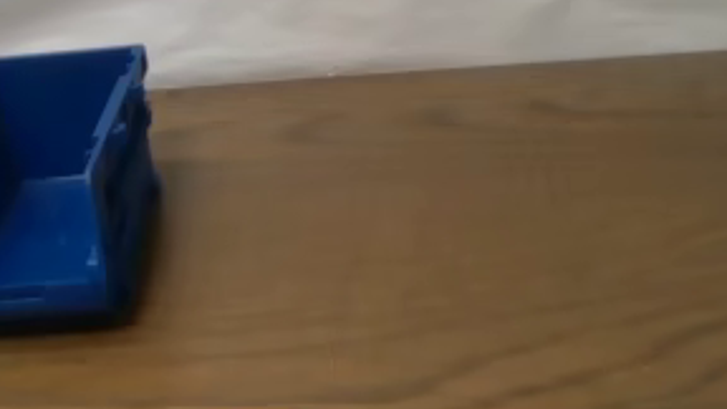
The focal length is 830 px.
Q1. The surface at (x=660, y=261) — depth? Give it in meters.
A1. It's about 0.414 meters away.

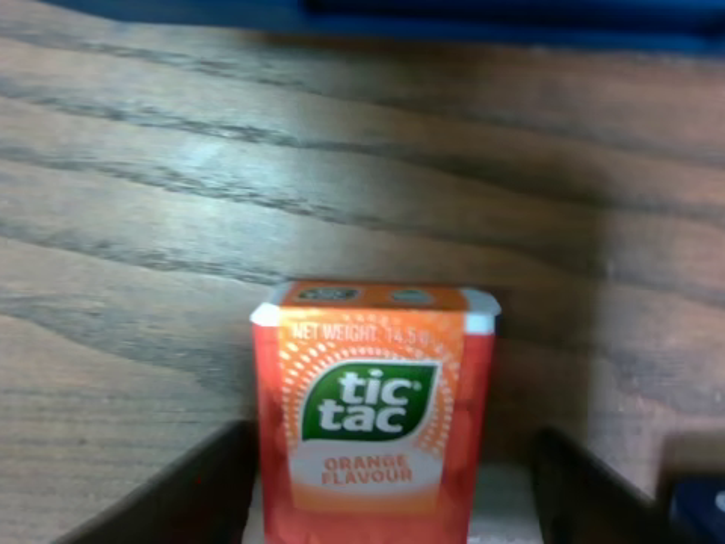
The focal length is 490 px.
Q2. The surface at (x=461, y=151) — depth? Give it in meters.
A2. It's about 0.085 meters away.

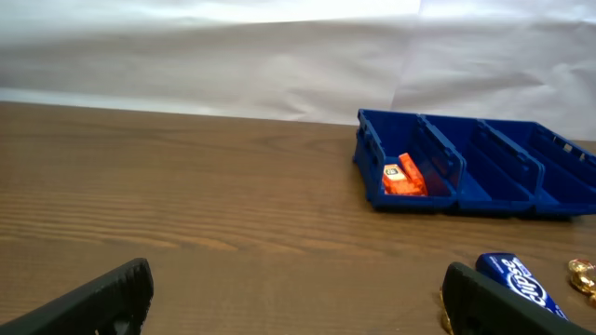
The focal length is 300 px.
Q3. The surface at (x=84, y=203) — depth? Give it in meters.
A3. It's about 0.367 meters away.

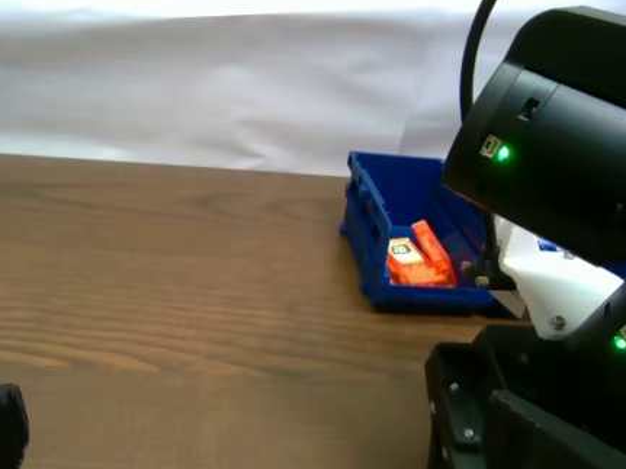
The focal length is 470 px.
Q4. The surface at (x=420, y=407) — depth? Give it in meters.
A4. It's about 0.324 meters away.

